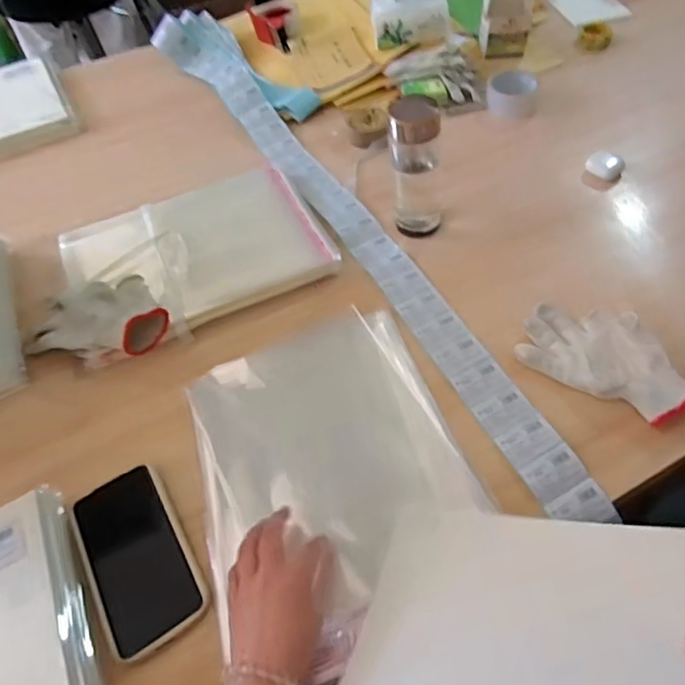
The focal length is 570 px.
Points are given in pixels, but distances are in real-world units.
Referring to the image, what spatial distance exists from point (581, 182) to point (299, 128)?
1.587 feet

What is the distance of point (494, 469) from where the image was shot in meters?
0.57

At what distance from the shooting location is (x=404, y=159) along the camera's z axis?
71.7 centimetres

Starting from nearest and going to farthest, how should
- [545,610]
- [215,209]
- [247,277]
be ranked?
1. [545,610]
2. [247,277]
3. [215,209]

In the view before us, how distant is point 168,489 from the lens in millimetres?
612

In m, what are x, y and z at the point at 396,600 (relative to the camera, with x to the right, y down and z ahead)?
(0.048, 0.214, 0.504)

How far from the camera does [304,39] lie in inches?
42.80

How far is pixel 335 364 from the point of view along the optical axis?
2.196 feet

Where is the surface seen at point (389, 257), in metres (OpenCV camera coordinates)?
(0.066, -0.115, 0.753)

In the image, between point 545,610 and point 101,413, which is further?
point 101,413

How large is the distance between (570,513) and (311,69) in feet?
2.95

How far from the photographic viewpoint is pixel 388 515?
1.852 feet

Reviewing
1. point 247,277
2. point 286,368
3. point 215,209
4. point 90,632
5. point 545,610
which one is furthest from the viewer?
point 215,209

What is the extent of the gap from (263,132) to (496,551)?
74.3 centimetres

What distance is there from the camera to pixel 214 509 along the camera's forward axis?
596 millimetres

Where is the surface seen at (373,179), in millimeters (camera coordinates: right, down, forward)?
(50, -250, 849)

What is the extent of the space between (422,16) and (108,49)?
4.727 ft

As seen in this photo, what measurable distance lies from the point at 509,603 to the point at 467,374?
0.23m

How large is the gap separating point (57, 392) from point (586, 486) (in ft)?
1.94

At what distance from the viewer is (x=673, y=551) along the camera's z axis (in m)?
0.44

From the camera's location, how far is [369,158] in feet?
2.87

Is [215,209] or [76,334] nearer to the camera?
[76,334]
